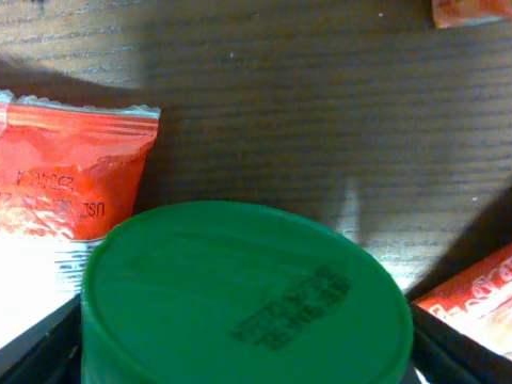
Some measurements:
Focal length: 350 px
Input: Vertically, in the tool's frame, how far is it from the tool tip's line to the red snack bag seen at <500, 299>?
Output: 0.7 cm up
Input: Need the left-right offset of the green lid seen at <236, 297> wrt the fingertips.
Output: 0.3 cm to the right
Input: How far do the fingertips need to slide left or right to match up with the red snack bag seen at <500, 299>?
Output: 7.4 cm to the right
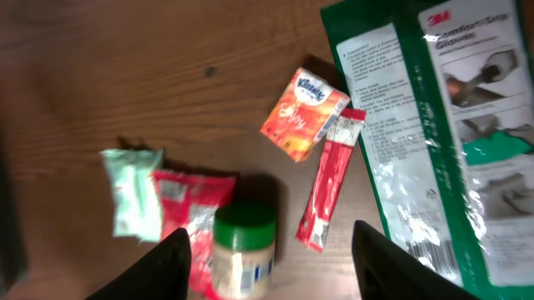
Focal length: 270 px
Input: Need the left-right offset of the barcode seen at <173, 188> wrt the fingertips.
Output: 11.1 cm to the left
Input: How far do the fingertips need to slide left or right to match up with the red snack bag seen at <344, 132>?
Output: 7.4 cm to the right
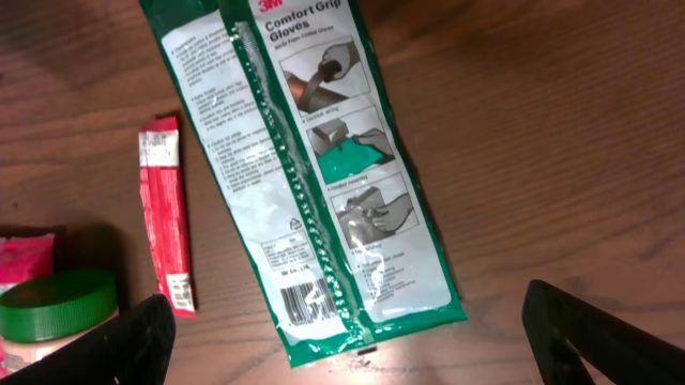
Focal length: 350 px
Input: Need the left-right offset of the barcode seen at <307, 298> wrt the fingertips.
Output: 2.4 cm to the left
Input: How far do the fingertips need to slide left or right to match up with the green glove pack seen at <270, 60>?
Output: 4.6 cm to the left
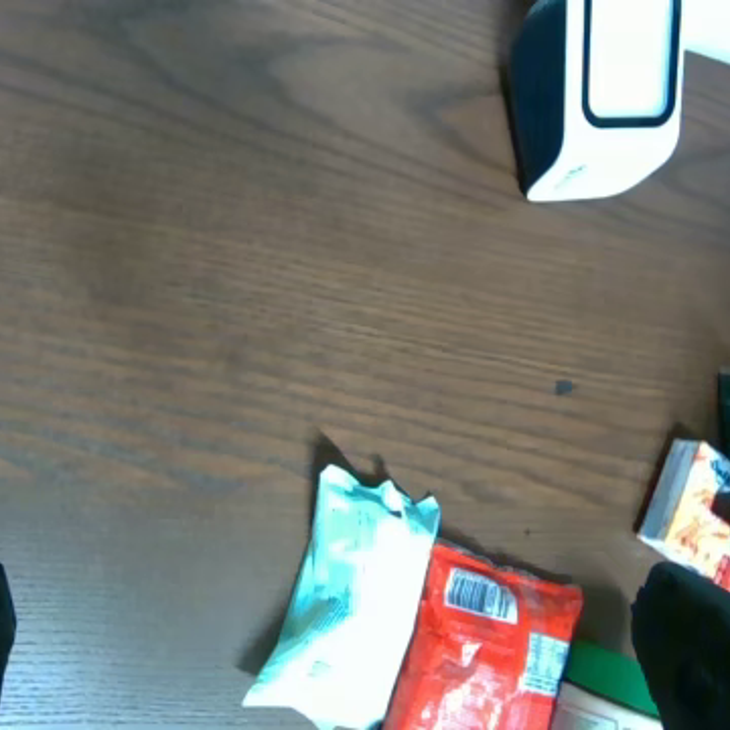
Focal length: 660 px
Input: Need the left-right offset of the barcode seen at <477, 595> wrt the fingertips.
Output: 9.0 cm to the right
